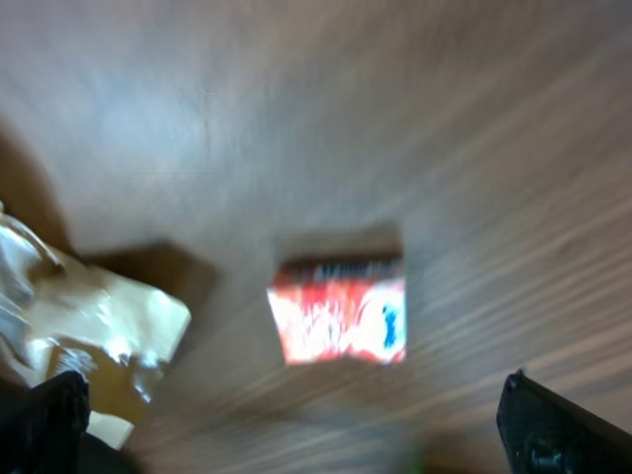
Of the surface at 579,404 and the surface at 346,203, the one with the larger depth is the surface at 579,404.
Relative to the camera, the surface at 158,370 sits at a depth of 256 millimetres.
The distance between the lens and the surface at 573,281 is 234 millimetres.
